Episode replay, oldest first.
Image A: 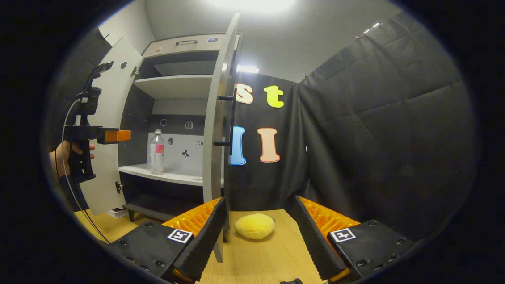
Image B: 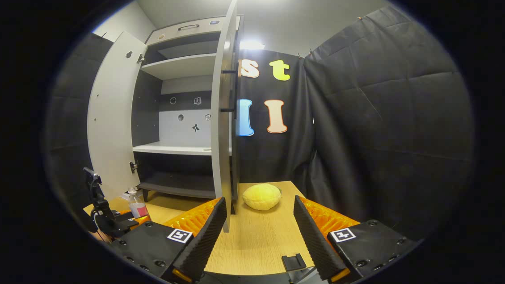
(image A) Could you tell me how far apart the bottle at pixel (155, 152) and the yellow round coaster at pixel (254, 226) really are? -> ~557 mm
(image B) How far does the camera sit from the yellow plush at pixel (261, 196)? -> ~628 mm
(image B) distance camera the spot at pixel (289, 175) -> ~1114 mm
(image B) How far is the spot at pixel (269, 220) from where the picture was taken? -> ~554 mm
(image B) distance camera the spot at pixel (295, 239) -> ~407 mm
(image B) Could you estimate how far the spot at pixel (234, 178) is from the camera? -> ~539 mm
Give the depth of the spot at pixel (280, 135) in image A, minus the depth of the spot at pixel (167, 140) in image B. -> 296 mm
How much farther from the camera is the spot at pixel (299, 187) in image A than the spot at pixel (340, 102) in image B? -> 263 mm
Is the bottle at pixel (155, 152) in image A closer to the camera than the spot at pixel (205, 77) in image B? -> yep
